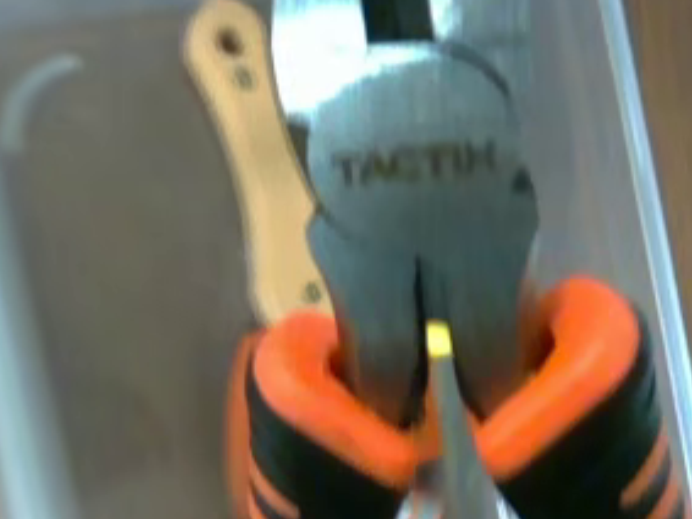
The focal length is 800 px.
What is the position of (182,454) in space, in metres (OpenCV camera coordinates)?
(-0.058, 0.069, 0.274)

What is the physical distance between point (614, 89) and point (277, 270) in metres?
0.180

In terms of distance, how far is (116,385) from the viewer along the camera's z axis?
268 mm

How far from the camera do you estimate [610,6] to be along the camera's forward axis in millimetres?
367

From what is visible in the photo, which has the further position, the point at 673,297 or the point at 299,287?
the point at 673,297

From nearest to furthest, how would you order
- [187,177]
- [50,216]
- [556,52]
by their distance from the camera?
[50,216] < [187,177] < [556,52]

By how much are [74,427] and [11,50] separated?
0.130 metres

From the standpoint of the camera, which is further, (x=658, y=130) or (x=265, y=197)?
(x=658, y=130)

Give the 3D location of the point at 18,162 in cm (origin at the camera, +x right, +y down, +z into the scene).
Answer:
(-11.1, -3.3, 26.4)

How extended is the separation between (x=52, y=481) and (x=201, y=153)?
0.126 m

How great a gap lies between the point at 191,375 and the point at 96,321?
3.8 centimetres

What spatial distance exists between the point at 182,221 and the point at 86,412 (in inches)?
2.95

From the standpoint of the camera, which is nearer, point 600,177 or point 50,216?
point 50,216

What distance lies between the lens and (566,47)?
1.169 feet

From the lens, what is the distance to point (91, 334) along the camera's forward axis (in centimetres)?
26.7

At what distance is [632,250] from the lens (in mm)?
360

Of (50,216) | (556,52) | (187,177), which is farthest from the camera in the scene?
(556,52)

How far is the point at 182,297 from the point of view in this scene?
0.280 meters

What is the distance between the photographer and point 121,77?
281 mm

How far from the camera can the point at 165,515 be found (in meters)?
0.270

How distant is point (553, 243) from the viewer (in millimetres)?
344

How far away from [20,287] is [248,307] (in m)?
0.079

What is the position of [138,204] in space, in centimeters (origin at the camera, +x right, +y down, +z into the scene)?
(-7.4, -1.9, 27.8)
